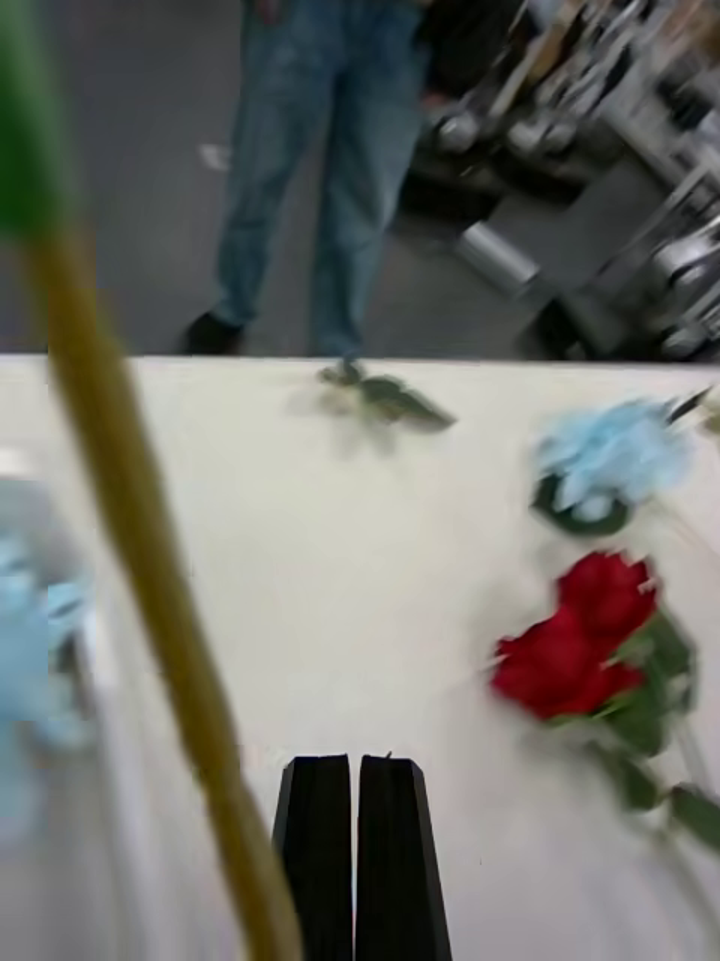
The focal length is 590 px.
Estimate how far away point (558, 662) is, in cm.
36.6
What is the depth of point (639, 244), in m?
3.773
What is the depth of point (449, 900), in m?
0.312
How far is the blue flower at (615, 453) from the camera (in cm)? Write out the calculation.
Physical size: about 12.2 cm
Opposite edges: (560, 476), (677, 429)
Apparent size = sqrt((677 - 560)^2 + (476 - 429)^2) = 126 px
Distance from the camera = focal length * physical size / apparent size = 590 * 12.2 / 126 = 57.1 cm
